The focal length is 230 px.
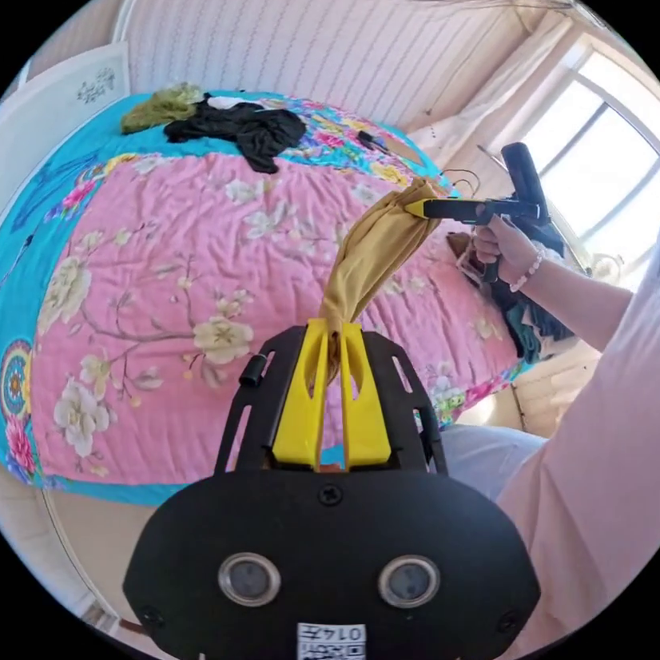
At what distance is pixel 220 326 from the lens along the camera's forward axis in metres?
0.366

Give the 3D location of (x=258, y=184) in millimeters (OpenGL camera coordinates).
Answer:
(-208, 409, -543)

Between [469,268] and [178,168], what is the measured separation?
103.3 centimetres

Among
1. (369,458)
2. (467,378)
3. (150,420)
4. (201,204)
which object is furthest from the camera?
(467,378)

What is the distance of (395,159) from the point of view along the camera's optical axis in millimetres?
1012

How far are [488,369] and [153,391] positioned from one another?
821mm

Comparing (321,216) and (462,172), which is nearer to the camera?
(321,216)

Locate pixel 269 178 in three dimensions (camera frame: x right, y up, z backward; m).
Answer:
(-0.183, 0.444, -0.562)

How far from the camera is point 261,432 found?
6.7cm

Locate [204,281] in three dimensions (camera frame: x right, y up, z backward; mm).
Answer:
(-237, 89, -383)

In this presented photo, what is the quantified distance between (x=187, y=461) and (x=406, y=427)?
366 mm

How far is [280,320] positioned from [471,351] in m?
0.523

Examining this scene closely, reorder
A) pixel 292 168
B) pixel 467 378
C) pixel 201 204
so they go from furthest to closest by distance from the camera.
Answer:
pixel 292 168, pixel 467 378, pixel 201 204

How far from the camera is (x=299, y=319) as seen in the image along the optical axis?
430 mm

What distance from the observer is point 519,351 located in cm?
66.1

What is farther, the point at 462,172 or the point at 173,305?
the point at 462,172

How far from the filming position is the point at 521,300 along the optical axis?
63.7cm

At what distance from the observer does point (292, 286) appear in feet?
1.502

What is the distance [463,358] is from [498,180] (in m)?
1.845

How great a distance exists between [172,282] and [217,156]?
50.5cm

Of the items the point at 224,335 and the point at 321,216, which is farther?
the point at 321,216

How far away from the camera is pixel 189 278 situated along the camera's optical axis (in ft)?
1.222

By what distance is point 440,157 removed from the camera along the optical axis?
5.200ft
